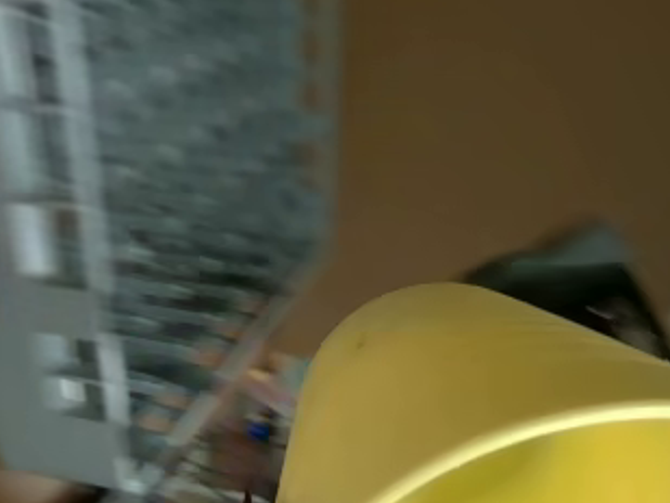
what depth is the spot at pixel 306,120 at about 810 mm
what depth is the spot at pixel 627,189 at about 840 mm
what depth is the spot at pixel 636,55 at about 798 mm
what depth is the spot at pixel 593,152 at about 839 mm
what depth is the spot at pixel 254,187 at about 694 mm
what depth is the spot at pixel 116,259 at about 467 mm
